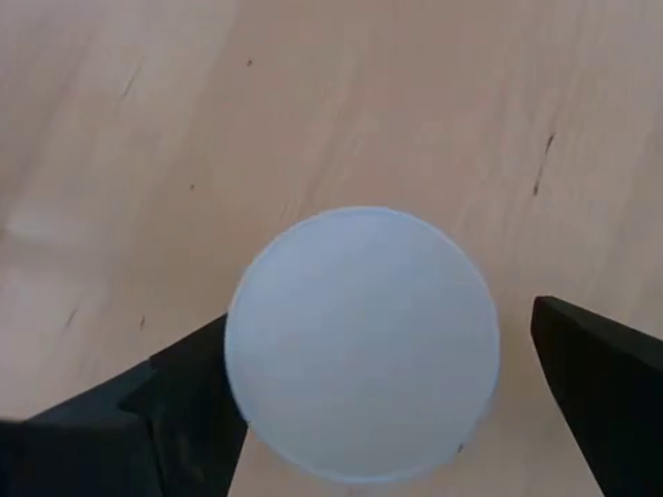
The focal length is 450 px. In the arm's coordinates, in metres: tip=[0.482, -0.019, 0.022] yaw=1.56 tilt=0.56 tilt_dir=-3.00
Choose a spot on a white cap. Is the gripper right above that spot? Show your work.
White cap: at (362, 343)
Going straight down, the gripper lands at: (409, 323)
Offset right in the image ~ -0.007 m
Offset up in the image ~ -0.004 m
Image right, in the arm's axes = (cos(yaw), sin(yaw)) = (cos(1.56), sin(1.56)) = (0.011, 1.000)
Image up, in the arm's axes = (-sin(yaw), cos(yaw)) = (-1.000, 0.011)
Move = offset right * image right + offset up * image up = -0.007 * (0.011, 1.000) + (-0.004) * (-1.000, 0.011) = (0.004, -0.007) m
New position = tip + move = (0.482, -0.019) + (0.004, -0.007) = (0.486, -0.026) m
Length of the move = sqrt(0.004**2 + (-0.007)**2) = 0.008 m
Lined up (within 0.02 m)? 0.008 < 0.02, so yes
